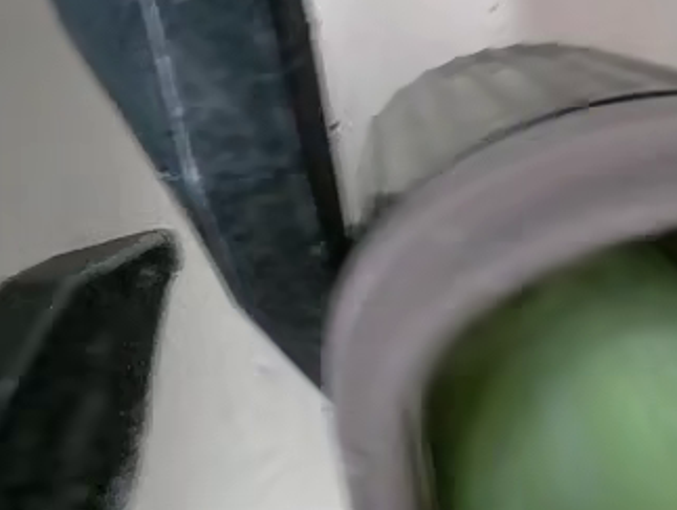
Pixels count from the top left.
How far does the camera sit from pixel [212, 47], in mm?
53 mm.
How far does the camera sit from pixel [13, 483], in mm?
63 mm.
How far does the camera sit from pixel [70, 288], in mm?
74 mm.
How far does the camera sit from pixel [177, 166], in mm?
58 mm.
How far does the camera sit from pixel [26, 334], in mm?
69 mm.
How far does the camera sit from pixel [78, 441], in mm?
72 mm.
